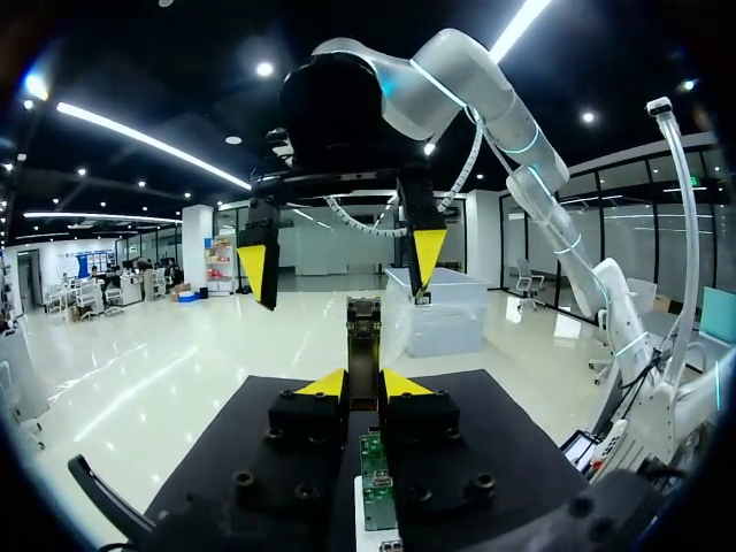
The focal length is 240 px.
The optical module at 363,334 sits 0.12 m from the camera.
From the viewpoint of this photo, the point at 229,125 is 2.30 m away.
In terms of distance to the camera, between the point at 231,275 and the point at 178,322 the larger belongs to the point at 231,275.
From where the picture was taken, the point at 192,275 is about 4.78 m away.
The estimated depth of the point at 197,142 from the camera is 2.40 m.
